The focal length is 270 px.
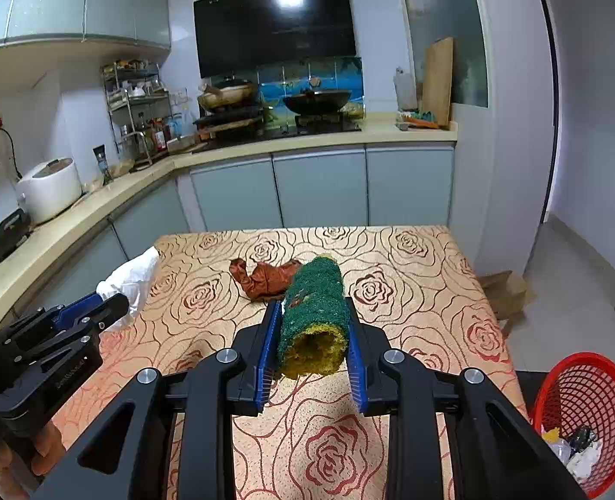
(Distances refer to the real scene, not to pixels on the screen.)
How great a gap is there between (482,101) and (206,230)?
48.34 inches

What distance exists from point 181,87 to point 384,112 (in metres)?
1.219

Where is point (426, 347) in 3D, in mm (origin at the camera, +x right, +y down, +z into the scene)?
(131, 109, 261)

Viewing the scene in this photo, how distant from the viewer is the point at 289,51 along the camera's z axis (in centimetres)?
109.2

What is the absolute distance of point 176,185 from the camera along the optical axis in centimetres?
102.8

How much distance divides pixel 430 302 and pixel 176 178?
3.539ft

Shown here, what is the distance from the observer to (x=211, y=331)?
0.322 meters

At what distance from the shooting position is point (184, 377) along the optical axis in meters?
0.072

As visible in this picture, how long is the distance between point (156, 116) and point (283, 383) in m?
1.532

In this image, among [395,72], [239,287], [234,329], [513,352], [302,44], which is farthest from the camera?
[395,72]

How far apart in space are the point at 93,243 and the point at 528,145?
4.533 feet

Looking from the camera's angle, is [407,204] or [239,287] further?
[407,204]

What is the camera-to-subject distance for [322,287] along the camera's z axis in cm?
11.2

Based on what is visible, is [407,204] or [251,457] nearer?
[251,457]

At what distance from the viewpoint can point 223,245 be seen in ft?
1.691

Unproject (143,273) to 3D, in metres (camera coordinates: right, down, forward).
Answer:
(-0.138, 0.021, 0.193)

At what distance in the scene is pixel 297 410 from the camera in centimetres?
22.2

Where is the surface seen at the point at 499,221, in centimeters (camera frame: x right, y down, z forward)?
(69.5, -9.7, 77.4)

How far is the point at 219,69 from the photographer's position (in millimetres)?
1130

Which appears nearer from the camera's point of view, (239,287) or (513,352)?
(239,287)

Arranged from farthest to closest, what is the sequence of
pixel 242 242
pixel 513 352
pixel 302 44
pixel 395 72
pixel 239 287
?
pixel 395 72 > pixel 302 44 > pixel 513 352 > pixel 242 242 > pixel 239 287

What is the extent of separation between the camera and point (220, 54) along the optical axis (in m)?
1.075
